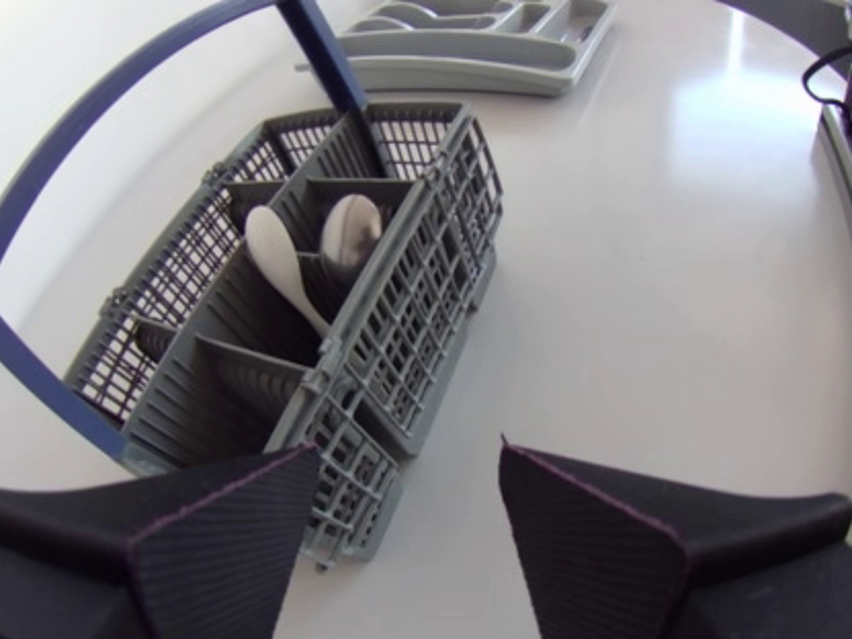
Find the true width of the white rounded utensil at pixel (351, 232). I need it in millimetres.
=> About 23 millimetres across.
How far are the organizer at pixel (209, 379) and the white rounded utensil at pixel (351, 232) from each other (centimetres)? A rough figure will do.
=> 9 centimetres
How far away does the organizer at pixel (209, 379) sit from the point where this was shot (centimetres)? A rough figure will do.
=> Somewhere near 20 centimetres.
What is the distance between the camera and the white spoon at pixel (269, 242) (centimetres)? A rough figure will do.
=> 19 centimetres or so.
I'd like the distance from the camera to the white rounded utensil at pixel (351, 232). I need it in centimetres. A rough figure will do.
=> The depth is 18 centimetres.
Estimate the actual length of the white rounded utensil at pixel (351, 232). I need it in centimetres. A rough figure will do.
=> I make the white rounded utensil at pixel (351, 232) about 3 centimetres.
